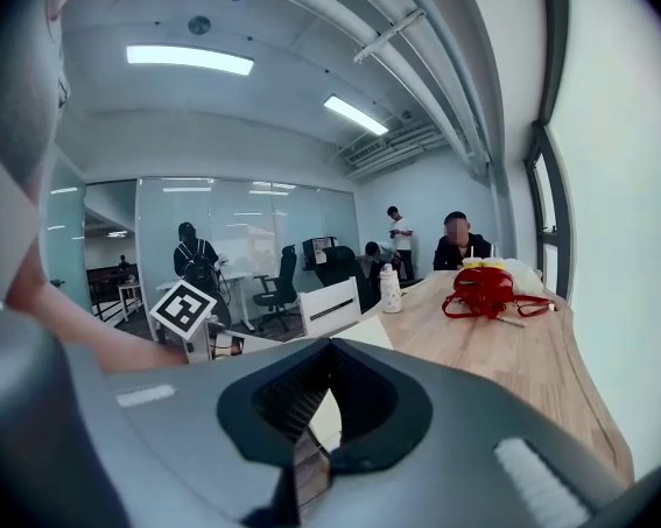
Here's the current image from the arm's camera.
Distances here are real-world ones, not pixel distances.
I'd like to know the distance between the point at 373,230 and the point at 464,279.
About 371cm.
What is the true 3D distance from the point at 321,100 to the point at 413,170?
About 220cm.
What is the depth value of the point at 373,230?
About 408cm.
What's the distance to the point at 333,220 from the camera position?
About 388cm.
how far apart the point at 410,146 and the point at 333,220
About 219cm.
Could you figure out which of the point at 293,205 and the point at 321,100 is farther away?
The point at 293,205.
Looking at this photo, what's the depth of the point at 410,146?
About 264cm.
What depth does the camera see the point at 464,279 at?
About 52cm.
